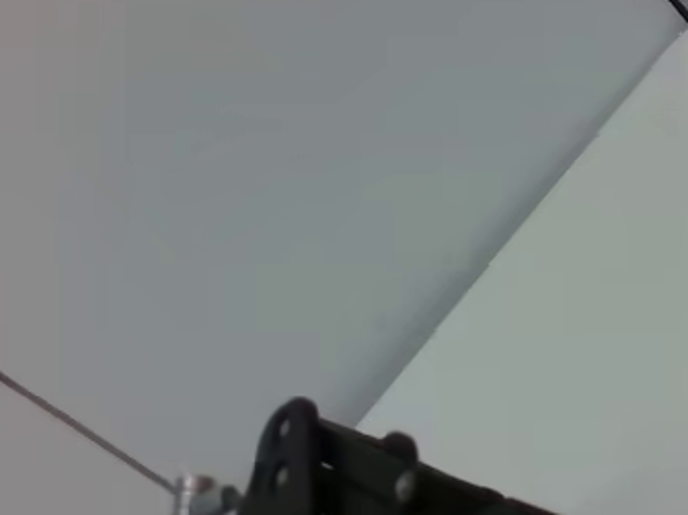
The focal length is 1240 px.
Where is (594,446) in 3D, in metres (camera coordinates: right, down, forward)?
(0.116, 0.088, 0.571)

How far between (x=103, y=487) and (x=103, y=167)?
0.566 feet

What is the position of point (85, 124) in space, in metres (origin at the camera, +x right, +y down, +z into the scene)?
(-0.123, -0.064, 0.612)

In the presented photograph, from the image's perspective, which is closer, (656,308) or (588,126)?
(656,308)

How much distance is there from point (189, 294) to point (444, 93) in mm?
176

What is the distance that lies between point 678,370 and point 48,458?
32.1 cm

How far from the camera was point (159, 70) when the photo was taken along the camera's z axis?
2.026 ft

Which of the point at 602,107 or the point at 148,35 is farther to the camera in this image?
the point at 602,107

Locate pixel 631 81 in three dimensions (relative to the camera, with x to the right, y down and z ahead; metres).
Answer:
(0.172, -0.106, 0.731)

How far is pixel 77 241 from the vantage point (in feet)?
2.059

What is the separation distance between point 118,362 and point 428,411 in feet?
0.548

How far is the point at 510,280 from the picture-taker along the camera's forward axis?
2.322ft

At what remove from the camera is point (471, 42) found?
68.1cm

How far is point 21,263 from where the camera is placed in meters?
0.620

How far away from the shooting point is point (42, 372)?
640mm

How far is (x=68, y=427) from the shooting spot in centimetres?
65.5

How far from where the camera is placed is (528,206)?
73.0 cm

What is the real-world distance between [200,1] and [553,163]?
0.769 ft

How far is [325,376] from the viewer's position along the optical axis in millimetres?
706

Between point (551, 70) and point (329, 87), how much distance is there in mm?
139
